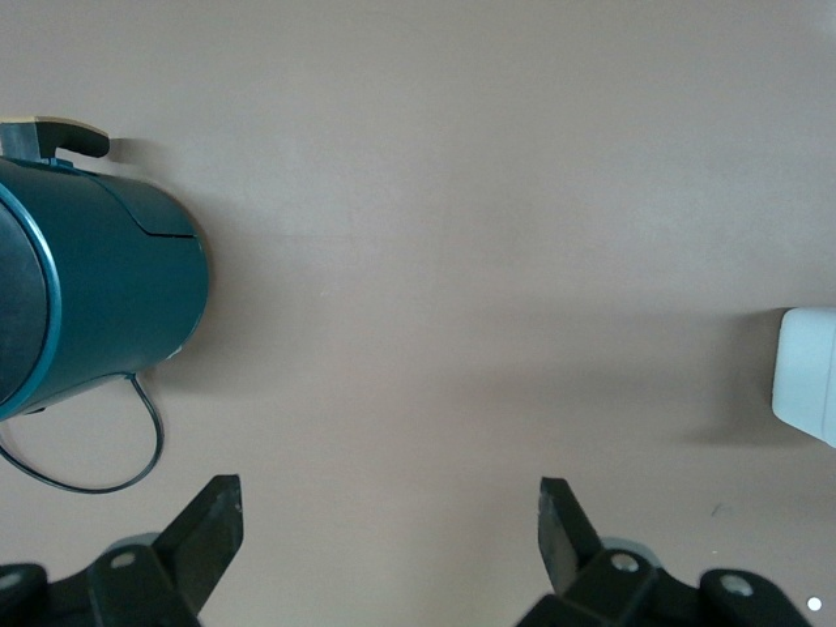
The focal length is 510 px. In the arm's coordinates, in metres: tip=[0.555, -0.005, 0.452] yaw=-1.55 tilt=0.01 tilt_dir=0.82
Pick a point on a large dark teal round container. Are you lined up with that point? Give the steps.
Large dark teal round container: at (106, 277)
Where the gripper would land: (417, 340)
Error right in the image ≈ -0.248 m
Error up in the image ≈ 0.081 m
Image right, in the arm's axes = (cos(yaw), sin(yaw)) = (cos(-1.55), sin(-1.55)) = (0.021, -1.000)
Image up, in the arm's axes = (-sin(yaw), cos(yaw)) = (1.000, 0.021)
Move = error right × image right + error up × image up = -0.248 × (0.021, -1.000) + 0.081 × (1.000, 0.021) = (0.076, 0.250) m
Target = tip + move = (0.555, -0.005) + (0.076, 0.250) = (0.631, 0.245) m
Distance to move = √(0.076² + 0.250²) = 0.261 m
Lined up (within 0.02 m)? 0.261 ≥ 0.02, so no
